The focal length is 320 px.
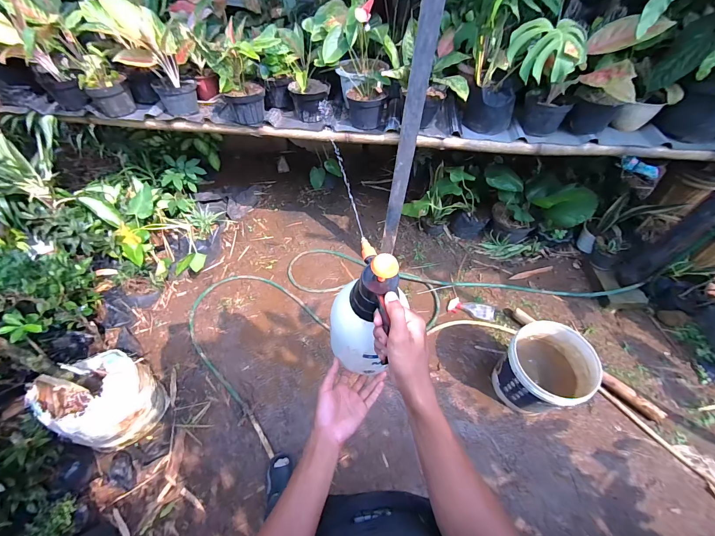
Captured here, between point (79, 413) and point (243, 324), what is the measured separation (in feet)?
2.481

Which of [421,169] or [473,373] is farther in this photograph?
[421,169]

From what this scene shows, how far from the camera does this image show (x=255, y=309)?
1864 millimetres

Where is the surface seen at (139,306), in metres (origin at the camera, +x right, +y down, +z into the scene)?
(-1.201, 0.210, 1.766)

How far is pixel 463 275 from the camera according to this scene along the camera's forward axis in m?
2.046

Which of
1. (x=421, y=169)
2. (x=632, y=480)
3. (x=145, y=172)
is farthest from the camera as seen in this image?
(x=421, y=169)

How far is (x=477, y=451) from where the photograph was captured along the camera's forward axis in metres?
1.468

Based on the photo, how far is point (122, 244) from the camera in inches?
64.06

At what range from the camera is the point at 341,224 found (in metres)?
2.247

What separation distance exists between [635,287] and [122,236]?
2881 millimetres

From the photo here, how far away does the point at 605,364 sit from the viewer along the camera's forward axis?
5.727 feet

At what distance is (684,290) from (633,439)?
996mm

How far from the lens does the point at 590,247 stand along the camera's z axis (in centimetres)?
206.3

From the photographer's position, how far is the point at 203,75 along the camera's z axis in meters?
1.510

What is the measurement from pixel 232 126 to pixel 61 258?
1.120 metres

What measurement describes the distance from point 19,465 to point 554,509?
6.549 ft

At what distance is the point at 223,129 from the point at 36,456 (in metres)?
1.459

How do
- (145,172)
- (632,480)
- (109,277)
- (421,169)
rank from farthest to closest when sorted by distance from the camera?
(421,169) > (145,172) > (109,277) > (632,480)

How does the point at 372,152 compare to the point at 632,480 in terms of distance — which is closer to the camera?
the point at 632,480

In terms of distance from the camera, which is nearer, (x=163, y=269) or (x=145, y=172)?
(x=163, y=269)

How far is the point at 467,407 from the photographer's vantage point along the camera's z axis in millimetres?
1561

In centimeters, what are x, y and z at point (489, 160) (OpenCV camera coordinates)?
(97.8, -79.7, 241.8)

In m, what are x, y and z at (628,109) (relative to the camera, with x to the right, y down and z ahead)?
(1.127, -0.658, 1.363)
